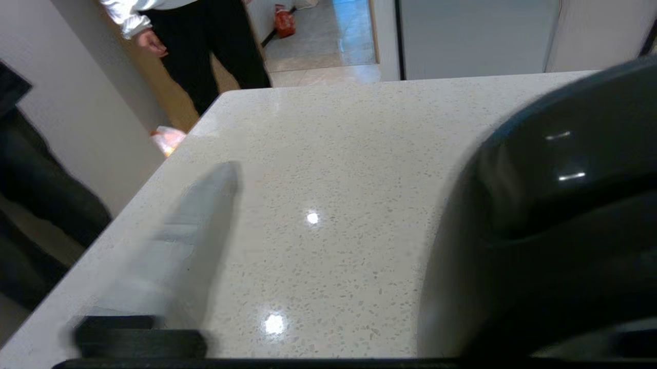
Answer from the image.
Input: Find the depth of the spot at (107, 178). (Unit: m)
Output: ~1.323 meters
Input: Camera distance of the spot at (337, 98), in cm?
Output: ~50.2 centimeters
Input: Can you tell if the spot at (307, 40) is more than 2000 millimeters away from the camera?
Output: Yep
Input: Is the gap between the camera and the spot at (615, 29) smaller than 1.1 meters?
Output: Nope
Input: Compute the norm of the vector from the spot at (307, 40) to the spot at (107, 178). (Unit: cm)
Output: ~252.7 centimeters
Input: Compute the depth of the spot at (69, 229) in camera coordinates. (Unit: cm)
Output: ~114.1 centimeters
